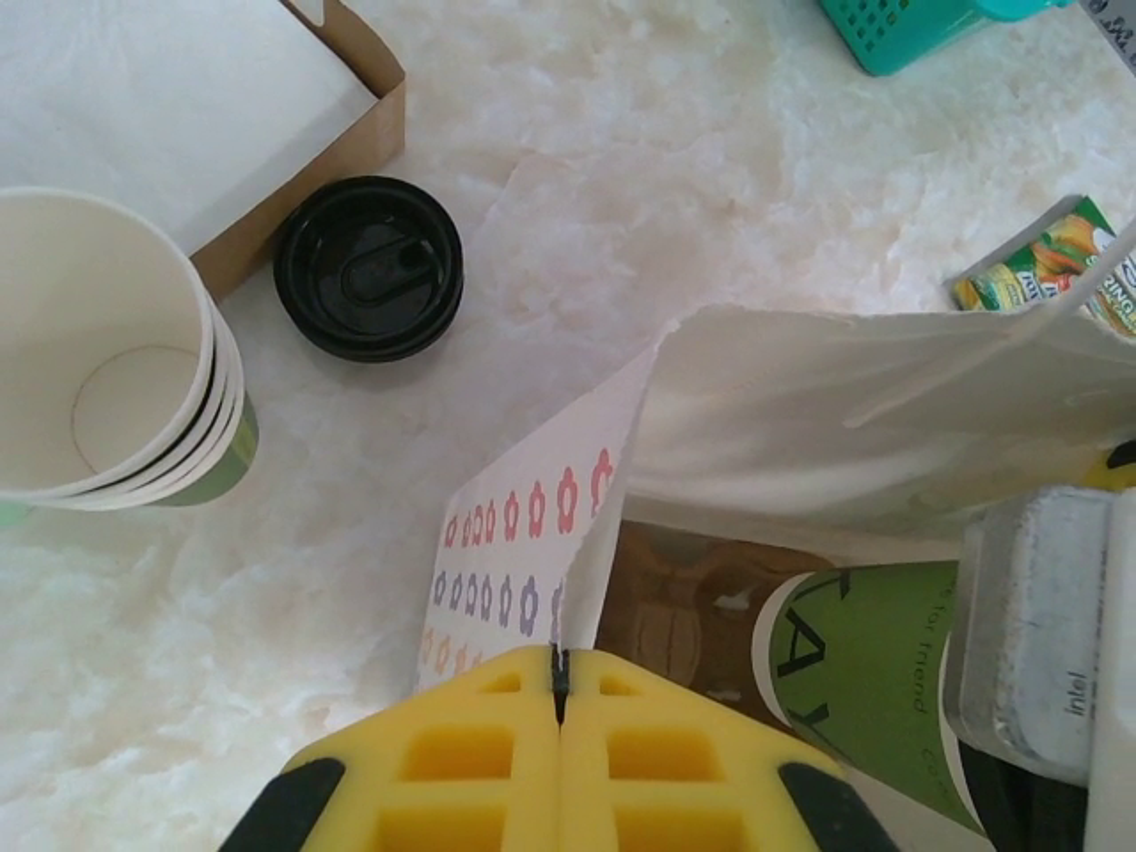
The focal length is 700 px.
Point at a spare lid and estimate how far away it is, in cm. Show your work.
Location: (368, 267)
Endpoints: (274, 269), (462, 269)
Size in the image = 462 − 274 = 188 px
Real size ≈ 8.9 cm
Depth = focal length × real size / size in the image = 700 × 8.9 / 188 = 33.1 cm
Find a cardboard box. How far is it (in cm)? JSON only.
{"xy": [194, 89], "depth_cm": 33.7}
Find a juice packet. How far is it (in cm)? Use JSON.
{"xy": [1049, 267], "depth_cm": 45.1}
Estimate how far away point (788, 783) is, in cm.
6.1
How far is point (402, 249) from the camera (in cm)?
35.2
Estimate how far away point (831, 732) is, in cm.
20.9
